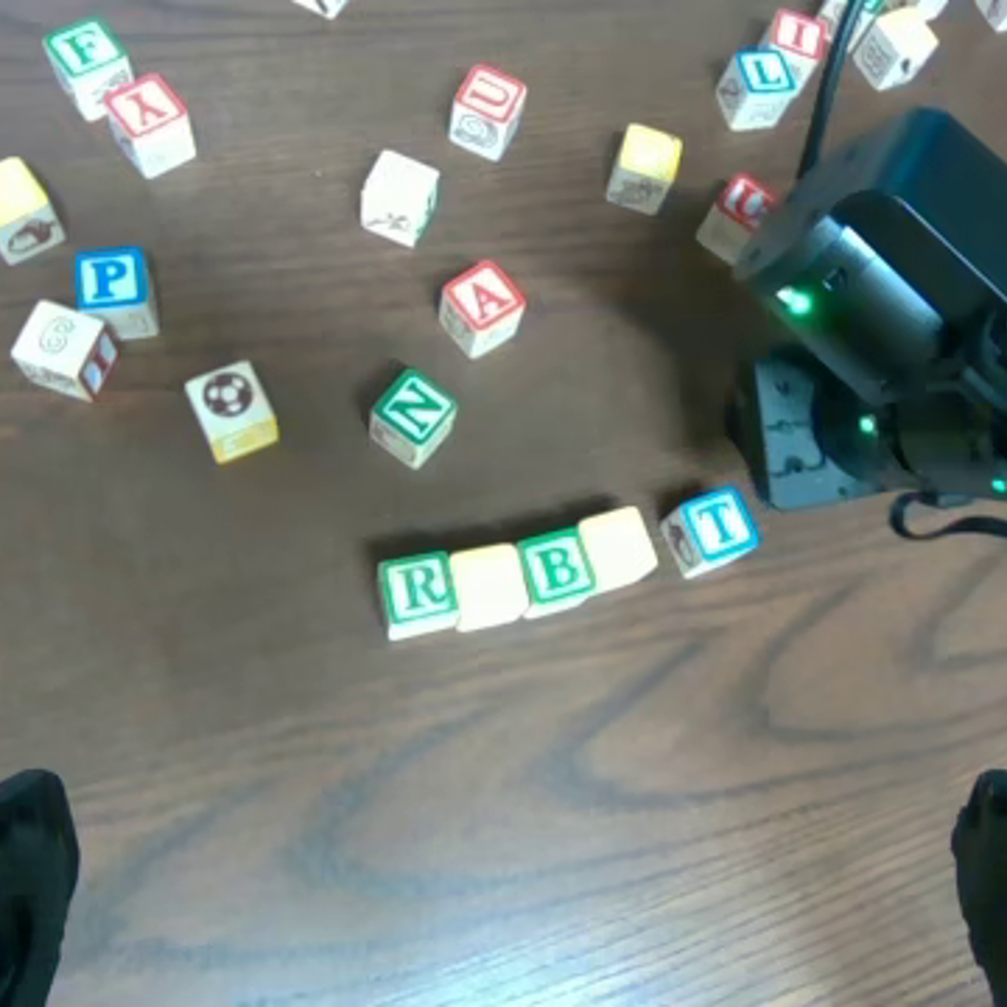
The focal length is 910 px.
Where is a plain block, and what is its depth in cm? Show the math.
Position in the image: (230, 401)
Edges: (215, 369), (251, 451)
Size in the image = sqrt((251 - 215)^2 + (451 - 369)^2) = 90 px
Actual size: about 4.0 cm
Depth = focal length * actual size / size in the image = 910 * 4.0 / 90 = 40.4 cm
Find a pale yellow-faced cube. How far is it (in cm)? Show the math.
Position in the image: (485, 569)
Edges: (484, 550), (495, 624)
Size in the image = sqrt((495 - 484)^2 + (624 - 550)^2) = 75 px
Actual size: about 3.3 cm
Depth = focal length * actual size / size in the image = 910 * 3.3 / 75 = 40.0 cm
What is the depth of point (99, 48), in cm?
44.4
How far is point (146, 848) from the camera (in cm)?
36.8
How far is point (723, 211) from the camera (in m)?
0.47
